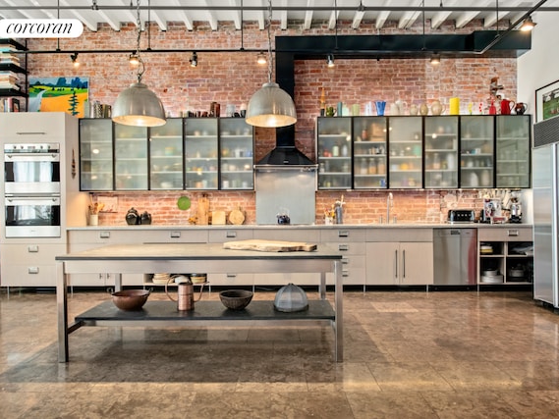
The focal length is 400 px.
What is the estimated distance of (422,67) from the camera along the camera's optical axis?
271 inches

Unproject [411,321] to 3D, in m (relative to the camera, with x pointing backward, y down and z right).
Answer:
(-4.51, 1.27, 1.49)

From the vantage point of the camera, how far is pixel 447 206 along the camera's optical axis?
682 cm

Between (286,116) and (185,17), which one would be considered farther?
(185,17)

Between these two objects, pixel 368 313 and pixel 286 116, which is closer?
pixel 286 116

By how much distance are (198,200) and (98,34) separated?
335 centimetres

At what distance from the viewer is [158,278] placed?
17.3ft

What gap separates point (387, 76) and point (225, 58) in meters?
2.81

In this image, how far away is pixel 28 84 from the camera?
279 inches

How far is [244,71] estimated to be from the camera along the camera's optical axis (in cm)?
697

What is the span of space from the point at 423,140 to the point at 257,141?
274 centimetres

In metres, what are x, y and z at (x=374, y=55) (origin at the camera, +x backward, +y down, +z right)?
(-6.66, -2.56, 1.59)

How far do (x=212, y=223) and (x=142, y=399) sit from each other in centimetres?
419

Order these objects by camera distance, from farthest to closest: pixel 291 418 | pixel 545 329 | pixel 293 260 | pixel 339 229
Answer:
1. pixel 339 229
2. pixel 545 329
3. pixel 293 260
4. pixel 291 418

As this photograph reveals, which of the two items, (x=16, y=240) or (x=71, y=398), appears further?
(x=16, y=240)

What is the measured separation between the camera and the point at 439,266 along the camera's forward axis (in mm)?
6085

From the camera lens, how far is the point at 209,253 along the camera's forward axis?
134 inches

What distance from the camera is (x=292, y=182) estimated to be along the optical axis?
673 centimetres

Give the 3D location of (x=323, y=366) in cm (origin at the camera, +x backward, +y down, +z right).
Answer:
(-322, 126, 36)

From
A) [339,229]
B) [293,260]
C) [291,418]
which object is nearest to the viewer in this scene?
[291,418]

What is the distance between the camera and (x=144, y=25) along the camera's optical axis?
6947 mm

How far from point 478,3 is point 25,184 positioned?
7397 mm

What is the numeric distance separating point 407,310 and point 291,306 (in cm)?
207
